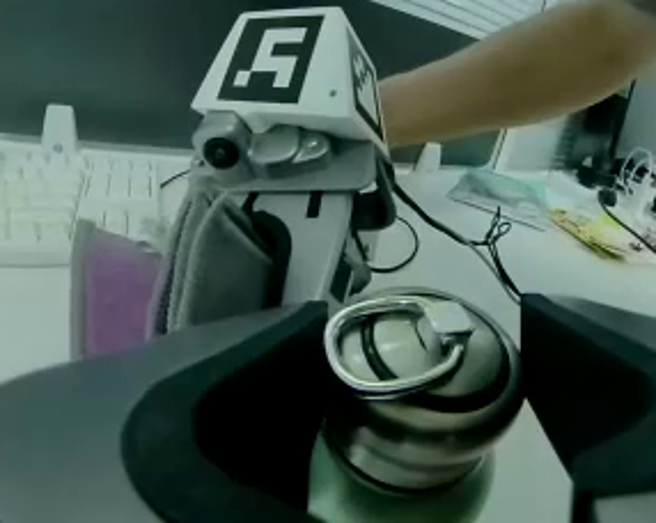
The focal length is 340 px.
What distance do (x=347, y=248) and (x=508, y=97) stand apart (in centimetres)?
16.1

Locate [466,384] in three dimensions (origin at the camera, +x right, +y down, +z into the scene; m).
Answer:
(0.031, 0.031, 0.080)

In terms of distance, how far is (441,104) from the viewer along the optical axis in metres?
0.216

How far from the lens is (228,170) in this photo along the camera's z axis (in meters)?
0.173

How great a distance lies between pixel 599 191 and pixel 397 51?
475 mm

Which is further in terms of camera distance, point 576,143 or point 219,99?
point 576,143

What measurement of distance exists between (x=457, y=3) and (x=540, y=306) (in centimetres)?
59.5

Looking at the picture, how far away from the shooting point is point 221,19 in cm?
34.5

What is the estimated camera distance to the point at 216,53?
1.217 feet

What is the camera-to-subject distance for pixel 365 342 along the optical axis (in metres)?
0.092

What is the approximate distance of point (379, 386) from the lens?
0.268 ft

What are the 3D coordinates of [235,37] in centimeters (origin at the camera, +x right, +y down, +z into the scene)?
(-5.6, -11.3, 16.1)

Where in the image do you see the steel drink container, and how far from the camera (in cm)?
[414, 388], 8.0 cm

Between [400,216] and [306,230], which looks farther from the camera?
[400,216]

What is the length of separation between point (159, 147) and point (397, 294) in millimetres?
430

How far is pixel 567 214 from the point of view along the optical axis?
0.513 meters

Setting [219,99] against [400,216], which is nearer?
[219,99]

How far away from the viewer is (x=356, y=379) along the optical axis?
0.083 metres
